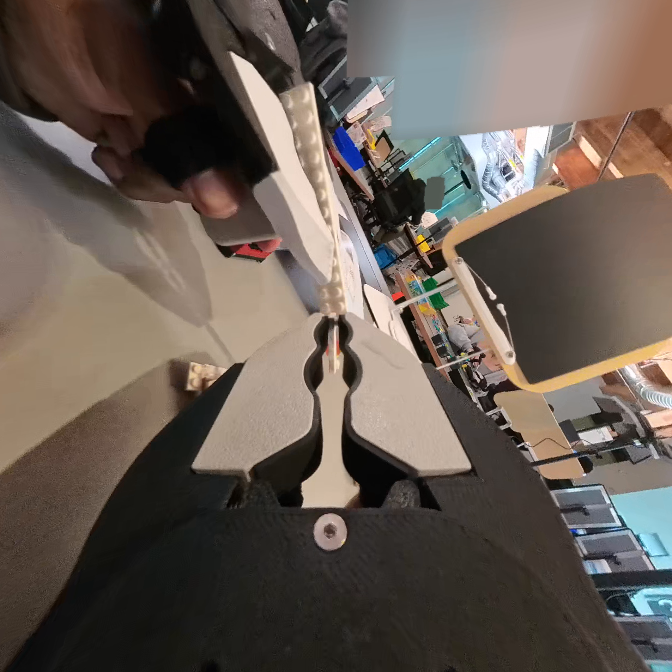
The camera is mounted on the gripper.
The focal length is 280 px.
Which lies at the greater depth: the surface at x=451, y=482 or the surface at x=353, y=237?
the surface at x=353, y=237
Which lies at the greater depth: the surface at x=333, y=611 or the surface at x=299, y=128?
the surface at x=299, y=128
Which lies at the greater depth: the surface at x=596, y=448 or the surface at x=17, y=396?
the surface at x=596, y=448
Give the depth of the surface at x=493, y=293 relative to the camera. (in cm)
51.1 centimeters
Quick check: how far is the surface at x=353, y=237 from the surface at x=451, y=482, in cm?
61.1 centimeters
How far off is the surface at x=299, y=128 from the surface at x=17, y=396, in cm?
15.8 centimeters
